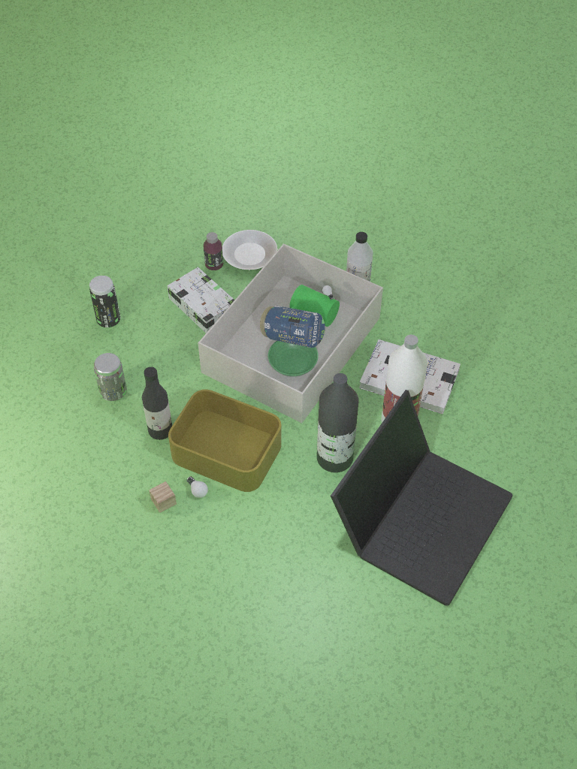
nearer the camera? the bottle located at (405,375) or the box located at (200,298)
Answer: bottle
What's the camera depth reading for the block located at (162,496), in feet?
Answer: 7.7
Find the distance between the jar located at (292,326) and the camera. (Unit: feet)
Answer: 8.3
I want to know how far the point at (505,581) is from the camera. (Unit: feet)
Answer: 7.4
